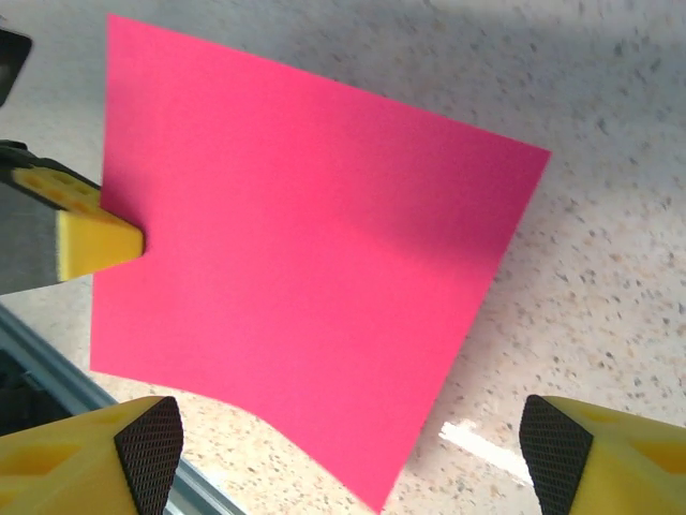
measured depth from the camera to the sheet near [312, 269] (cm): 19.9
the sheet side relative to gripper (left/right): left
